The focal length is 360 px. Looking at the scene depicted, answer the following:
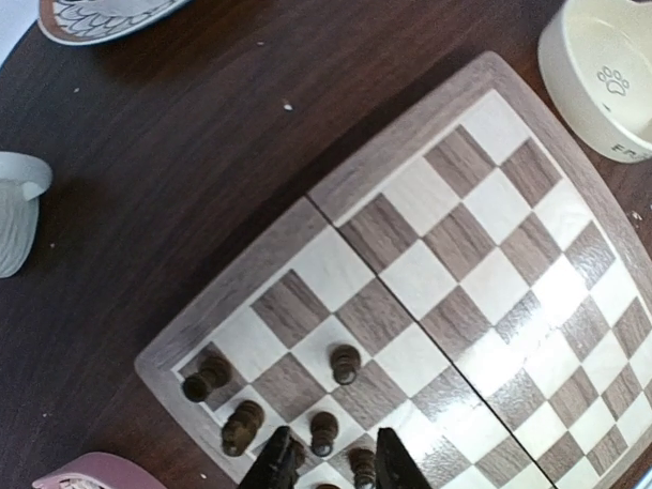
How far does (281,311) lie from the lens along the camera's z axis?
0.590 feet

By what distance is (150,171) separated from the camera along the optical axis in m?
0.215

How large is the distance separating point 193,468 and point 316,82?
0.881 feet

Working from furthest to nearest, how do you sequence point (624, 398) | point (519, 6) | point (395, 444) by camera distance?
point (519, 6) → point (624, 398) → point (395, 444)

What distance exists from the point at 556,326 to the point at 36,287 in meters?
0.359

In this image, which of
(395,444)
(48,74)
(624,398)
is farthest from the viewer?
(48,74)

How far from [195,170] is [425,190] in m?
0.138

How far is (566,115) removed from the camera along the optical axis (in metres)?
0.192

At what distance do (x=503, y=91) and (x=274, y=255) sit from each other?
0.518 feet

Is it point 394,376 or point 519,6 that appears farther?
point 519,6

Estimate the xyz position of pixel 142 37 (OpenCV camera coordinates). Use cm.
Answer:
(-14.0, -15.9, 22.1)

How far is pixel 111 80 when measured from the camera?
8.72 inches

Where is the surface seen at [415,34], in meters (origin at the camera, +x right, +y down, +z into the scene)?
(0.059, -0.139, 0.207)

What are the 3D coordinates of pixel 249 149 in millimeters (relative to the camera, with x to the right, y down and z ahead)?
(-46, -58, 211)

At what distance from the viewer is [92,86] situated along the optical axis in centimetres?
22.3

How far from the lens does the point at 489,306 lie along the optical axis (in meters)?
0.173

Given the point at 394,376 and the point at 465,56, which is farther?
the point at 465,56

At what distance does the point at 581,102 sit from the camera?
171mm

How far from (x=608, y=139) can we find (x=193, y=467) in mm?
351

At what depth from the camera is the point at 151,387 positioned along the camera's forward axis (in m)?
0.184

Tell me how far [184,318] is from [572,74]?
267mm

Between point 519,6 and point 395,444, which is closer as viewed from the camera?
point 395,444

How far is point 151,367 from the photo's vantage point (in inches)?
7.26
